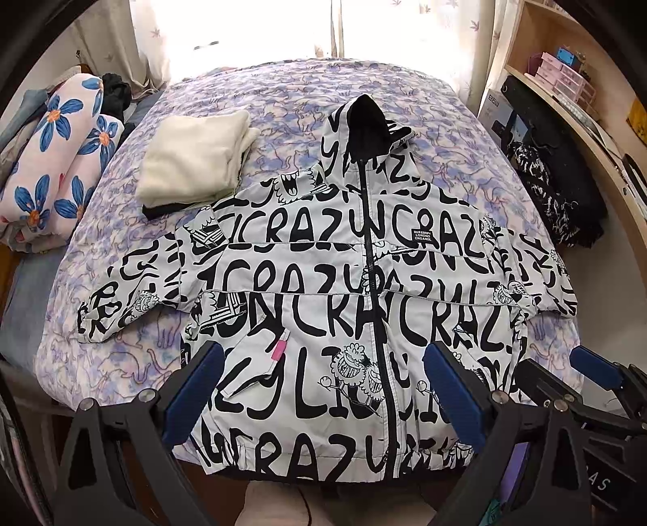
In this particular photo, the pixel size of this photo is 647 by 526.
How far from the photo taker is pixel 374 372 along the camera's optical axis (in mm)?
354

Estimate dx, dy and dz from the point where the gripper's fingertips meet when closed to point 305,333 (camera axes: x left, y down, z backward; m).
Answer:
(0.025, 0.056, -0.245)

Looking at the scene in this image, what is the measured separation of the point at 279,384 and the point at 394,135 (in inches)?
24.04

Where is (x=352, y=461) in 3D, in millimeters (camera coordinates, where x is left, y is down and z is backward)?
(-42, 263, -275)

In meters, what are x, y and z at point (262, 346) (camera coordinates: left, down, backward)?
(0.095, 0.115, -0.375)

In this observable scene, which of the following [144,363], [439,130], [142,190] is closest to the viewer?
[144,363]

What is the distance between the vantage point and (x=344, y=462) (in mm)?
276

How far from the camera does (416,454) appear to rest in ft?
0.872

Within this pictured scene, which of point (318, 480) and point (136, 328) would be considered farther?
point (136, 328)

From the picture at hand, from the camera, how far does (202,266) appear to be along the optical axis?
0.427 meters

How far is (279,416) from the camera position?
30.6cm

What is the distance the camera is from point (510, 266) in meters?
0.413

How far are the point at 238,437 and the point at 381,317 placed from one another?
29.3 centimetres

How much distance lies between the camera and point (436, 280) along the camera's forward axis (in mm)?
426

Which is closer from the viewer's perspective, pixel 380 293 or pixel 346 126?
pixel 380 293

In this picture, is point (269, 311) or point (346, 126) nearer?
point (269, 311)

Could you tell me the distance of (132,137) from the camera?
0.683 meters

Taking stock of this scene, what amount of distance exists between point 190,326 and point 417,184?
562 mm

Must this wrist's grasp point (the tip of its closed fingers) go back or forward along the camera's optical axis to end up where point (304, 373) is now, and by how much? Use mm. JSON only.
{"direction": "forward", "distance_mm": 219}

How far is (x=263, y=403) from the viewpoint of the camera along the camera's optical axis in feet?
1.034

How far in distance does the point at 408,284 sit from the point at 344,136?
39.1 cm

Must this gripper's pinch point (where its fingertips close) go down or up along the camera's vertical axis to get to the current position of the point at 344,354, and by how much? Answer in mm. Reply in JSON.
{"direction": "down", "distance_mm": 84}

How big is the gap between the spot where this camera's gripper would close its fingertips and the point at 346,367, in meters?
0.239

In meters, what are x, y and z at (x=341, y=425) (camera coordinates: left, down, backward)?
(-0.027, 0.212, -0.303)

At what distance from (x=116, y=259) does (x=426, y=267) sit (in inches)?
27.79

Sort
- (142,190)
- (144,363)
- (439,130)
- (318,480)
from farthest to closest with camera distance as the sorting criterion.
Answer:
(439,130) → (142,190) → (144,363) → (318,480)

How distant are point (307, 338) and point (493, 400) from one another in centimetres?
32.5
